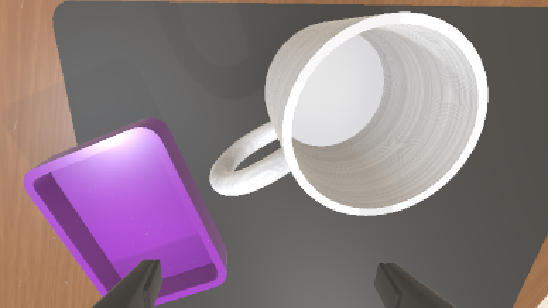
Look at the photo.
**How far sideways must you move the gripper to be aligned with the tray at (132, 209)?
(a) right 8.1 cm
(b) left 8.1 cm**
b

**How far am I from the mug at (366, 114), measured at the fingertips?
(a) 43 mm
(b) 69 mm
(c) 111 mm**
c

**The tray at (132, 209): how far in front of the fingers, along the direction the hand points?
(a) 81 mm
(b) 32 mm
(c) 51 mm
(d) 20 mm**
a

